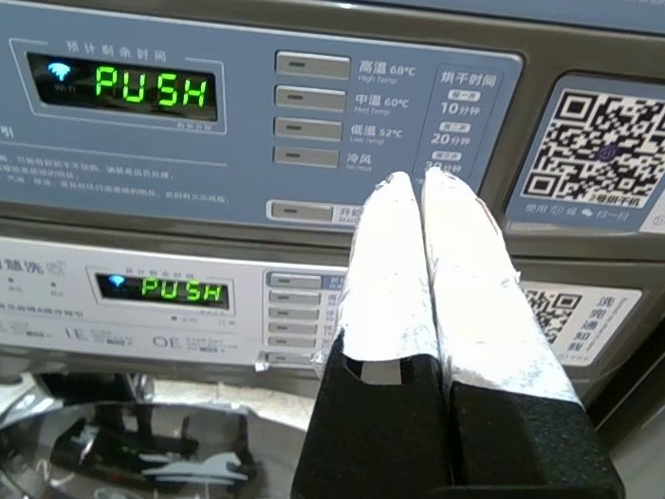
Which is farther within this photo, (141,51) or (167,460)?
(167,460)

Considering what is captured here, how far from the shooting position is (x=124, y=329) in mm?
374

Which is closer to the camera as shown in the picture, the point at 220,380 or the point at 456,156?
the point at 456,156

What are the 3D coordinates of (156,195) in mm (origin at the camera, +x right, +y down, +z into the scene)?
(-78, -24, 281)

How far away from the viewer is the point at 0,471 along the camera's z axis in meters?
0.610

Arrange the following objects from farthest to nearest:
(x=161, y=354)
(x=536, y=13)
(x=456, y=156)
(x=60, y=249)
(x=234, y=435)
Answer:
1. (x=234, y=435)
2. (x=161, y=354)
3. (x=60, y=249)
4. (x=456, y=156)
5. (x=536, y=13)

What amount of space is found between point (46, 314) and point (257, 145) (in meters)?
0.191

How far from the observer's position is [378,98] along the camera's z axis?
0.237 m

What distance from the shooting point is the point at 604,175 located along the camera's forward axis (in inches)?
10.79

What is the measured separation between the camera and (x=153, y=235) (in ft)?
1.008

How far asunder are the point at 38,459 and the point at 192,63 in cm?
50.6

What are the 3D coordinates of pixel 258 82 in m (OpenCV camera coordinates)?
(-0.028, -0.063, 0.232)

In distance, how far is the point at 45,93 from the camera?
242 millimetres

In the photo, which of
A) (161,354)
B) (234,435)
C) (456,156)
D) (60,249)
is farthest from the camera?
(234,435)

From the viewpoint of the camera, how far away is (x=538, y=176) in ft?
0.904

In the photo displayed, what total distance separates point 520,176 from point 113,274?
8.44 inches

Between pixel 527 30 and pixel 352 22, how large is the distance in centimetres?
6.3

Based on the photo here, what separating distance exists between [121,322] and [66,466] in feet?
1.044

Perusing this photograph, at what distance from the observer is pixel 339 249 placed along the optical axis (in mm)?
309

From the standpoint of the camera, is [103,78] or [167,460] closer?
[103,78]

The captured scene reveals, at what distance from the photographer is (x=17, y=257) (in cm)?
32.7

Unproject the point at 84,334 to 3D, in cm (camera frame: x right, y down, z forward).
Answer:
(-14.7, 5.0, 38.2)

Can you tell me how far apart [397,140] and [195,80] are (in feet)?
0.273
